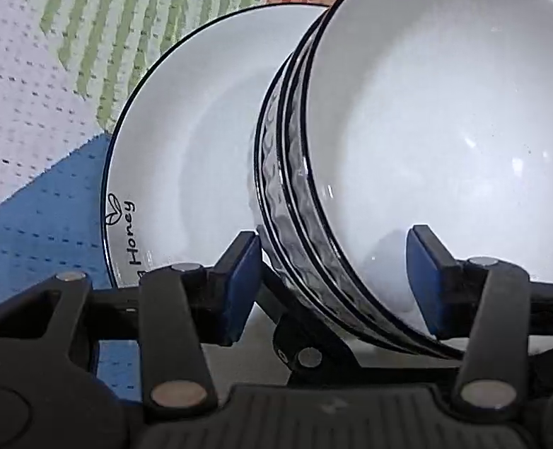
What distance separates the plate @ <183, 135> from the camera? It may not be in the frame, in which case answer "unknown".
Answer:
Measured from the camera, the plate @ <183, 135> is 199 mm away.
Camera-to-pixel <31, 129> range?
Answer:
The camera is separated from pixel <31, 129> by 224 mm.
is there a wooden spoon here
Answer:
No.
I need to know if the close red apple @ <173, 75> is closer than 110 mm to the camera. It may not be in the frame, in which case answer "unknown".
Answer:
unknown
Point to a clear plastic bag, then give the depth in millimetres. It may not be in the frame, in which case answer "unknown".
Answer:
unknown
